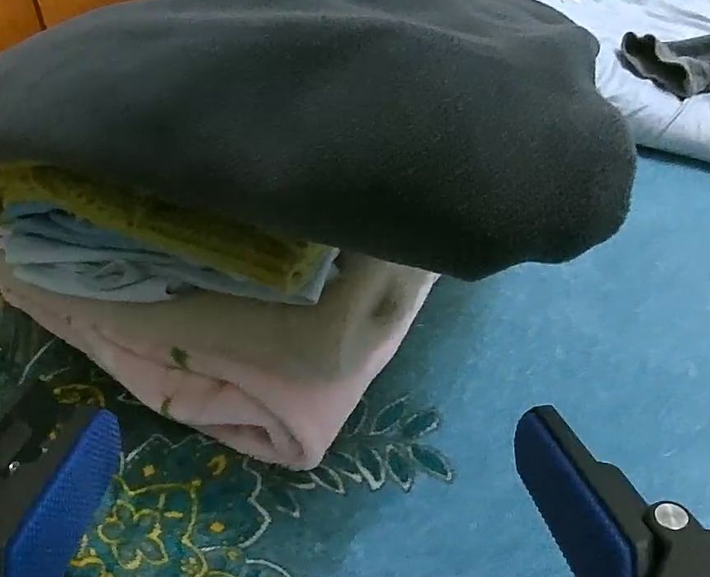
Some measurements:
Out of the surface at (480, 429) and the surface at (640, 304), which is closer in?
surface at (480, 429)
How far is the surface at (10, 284) from me, looking through this camera (centimeters)? Number only.
32.0
Along the optical axis, what's the offset from the surface at (336, 382) to the surface at (670, 3) (centimeters)? Number only.
50.3
Find the distance between the surface at (281, 475) and the camera. In centimeters, please. Number only.
26.1
Quick check: how far is the surface at (336, 382) from the surface at (640, 304) (centimeters)? Number only.
21.4
Say the depth of the surface at (499, 390). In centimeters, please. Number only.
28.3
